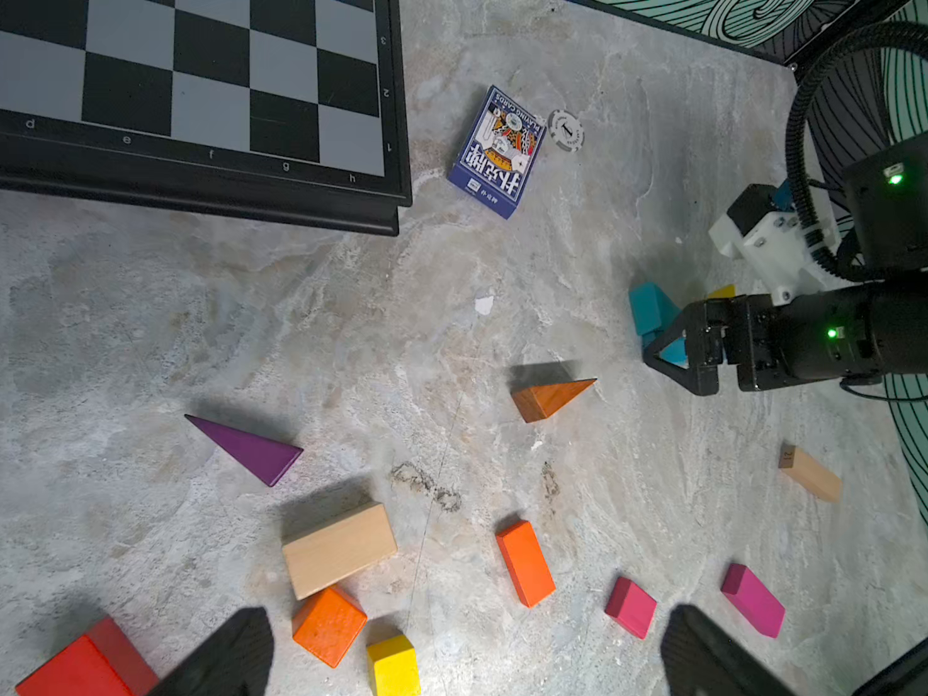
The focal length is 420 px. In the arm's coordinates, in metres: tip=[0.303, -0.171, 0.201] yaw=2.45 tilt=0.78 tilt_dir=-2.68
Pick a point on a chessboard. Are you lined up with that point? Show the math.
Chessboard: pixel (130, 84)
Going straight down, the gripper lands at: (358, 544)
Gap right in the image ≈ -0.135 m
Gap up in the image ≈ 0.231 m
Image right, in the arm's axes = (cos(yaw), sin(yaw)) = (cos(2.45), sin(2.45)) = (-0.770, 0.638)
Image up, in the arm's axes = (-sin(yaw), cos(yaw)) = (-0.638, -0.770)
Move = gap right · image right + gap up · image up = -0.135 · (-0.770, 0.638) + 0.231 · (-0.638, -0.770) = (-0.043, -0.264) m
Target = tip + move = (0.303, -0.171) + (-0.043, -0.264) = (0.260, -0.435) m
Distance to move = √((-0.043)² + (-0.264)²) = 0.267 m
Lined up (within 0.02 m)? 0.267 ≥ 0.02, so no
